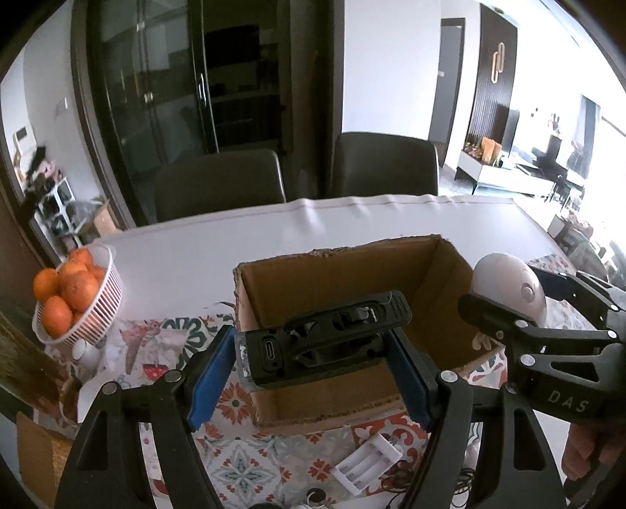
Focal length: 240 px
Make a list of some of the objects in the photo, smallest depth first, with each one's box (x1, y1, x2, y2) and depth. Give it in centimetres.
- white plastic battery holder: [331, 433, 402, 496], 20.8 cm
- brown cardboard box: [234, 236, 494, 435], 27.9 cm
- black chair: [155, 149, 286, 222], 55.8 cm
- black chair: [325, 132, 439, 198], 71.2 cm
- brown cardboard box: [481, 137, 502, 165], 175.5 cm

